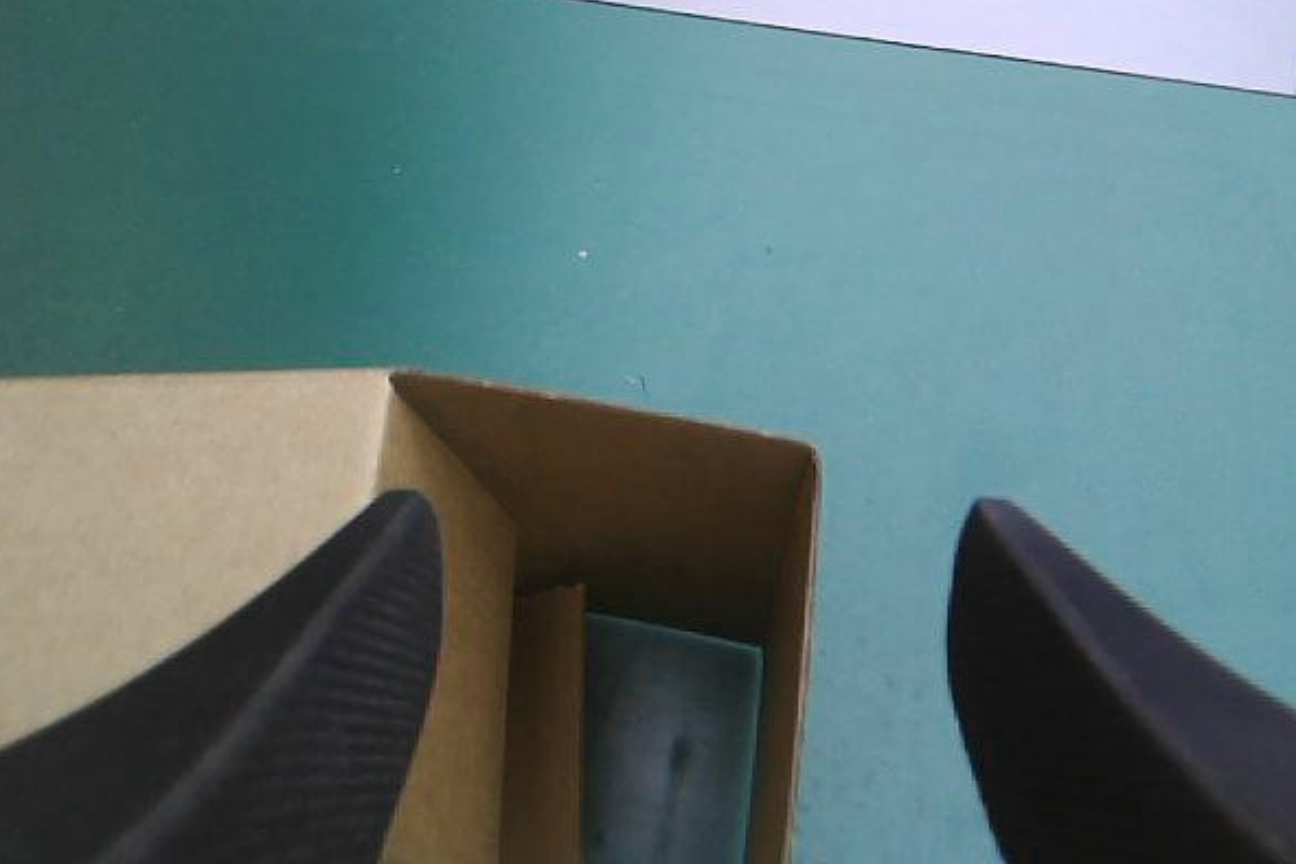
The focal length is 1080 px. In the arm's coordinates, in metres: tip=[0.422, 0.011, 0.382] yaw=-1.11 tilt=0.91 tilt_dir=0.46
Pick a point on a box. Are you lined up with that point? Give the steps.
Box: pixel (683, 523)
Where the gripper would land, going straight down: (666, 830)
Error right in the picture ≈ 0.002 m
Error up in the picture ≈ 0.072 m
Picture right, in the arm's axes = (cos(yaw), sin(yaw)) = (cos(-1.11), sin(-1.11)) = (0.445, -0.896)
Picture up, in the arm's axes = (-sin(yaw), cos(yaw)) = (0.896, 0.445)
Move = error right × picture right + error up × picture up = 0.002 × (0.445, -0.896) + 0.072 × (0.896, 0.445) = (0.065, 0.030) m
Target = tip + move = (0.422, 0.011) + (0.065, 0.030) = (0.487, 0.041) m
Length of the move = √(0.065² + 0.030²) = 0.072 m
Lined up (within 0.02 m)? 0.072 ≥ 0.02, so no
